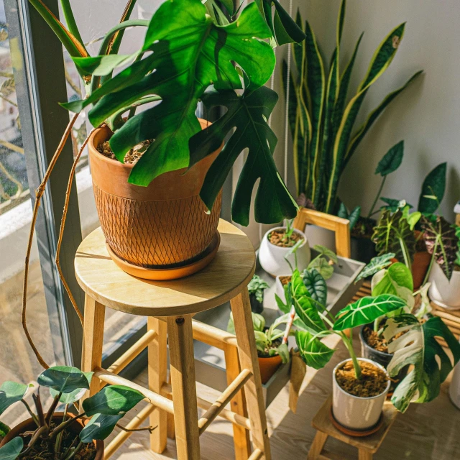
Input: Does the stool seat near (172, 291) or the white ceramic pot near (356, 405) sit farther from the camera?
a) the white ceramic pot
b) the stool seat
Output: a
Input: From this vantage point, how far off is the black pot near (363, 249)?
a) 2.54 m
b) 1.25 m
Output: a
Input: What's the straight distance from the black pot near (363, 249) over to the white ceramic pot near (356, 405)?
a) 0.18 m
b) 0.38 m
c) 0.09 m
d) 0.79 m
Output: d
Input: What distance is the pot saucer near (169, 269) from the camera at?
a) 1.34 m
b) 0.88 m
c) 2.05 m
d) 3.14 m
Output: a
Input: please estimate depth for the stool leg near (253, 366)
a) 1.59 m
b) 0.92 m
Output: a
